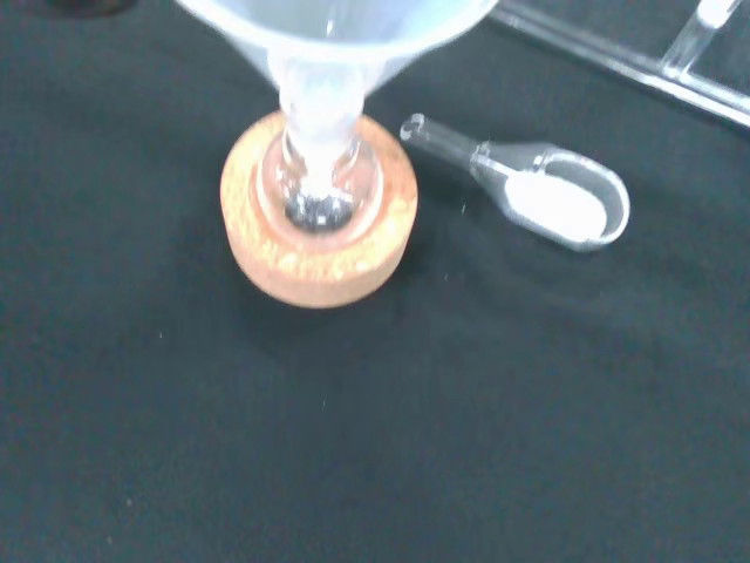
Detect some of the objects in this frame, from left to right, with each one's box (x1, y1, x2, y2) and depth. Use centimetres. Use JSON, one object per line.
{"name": "round cork ring", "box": [220, 111, 417, 308], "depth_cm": 27.4}
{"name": "clear scoop", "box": [401, 114, 630, 252], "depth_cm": 32.2}

